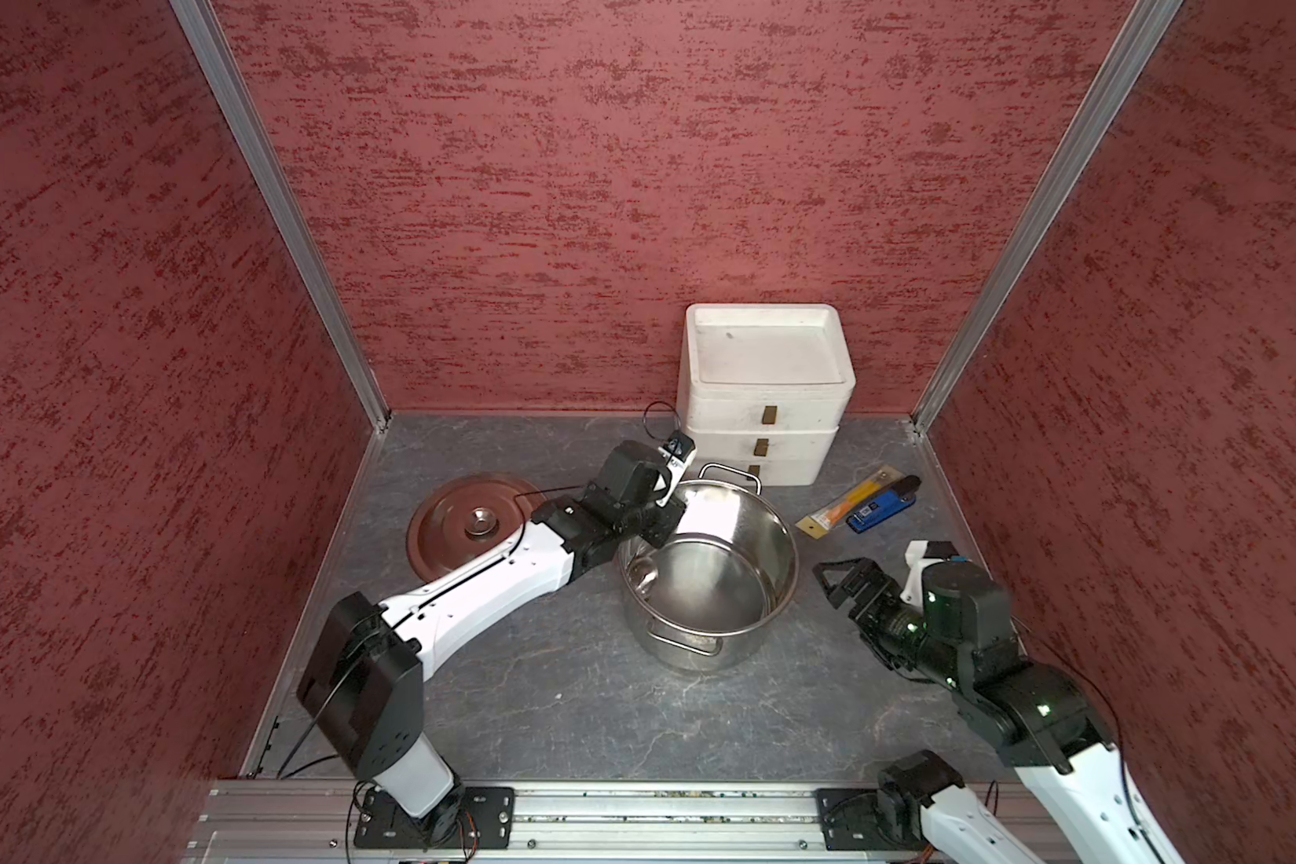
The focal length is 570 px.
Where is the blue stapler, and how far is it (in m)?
(902, 493), 1.085 m
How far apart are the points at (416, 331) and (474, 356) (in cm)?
11.7
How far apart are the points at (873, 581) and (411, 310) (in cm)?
91.0
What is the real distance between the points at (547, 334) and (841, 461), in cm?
64.1
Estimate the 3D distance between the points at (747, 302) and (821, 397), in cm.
24.0
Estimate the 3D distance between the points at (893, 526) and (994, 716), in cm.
62.8
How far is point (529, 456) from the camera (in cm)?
116.9
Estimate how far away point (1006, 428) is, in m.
1.011
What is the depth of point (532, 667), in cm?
88.9
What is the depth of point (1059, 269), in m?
0.892
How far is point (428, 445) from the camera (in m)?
1.179
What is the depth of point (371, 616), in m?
0.455
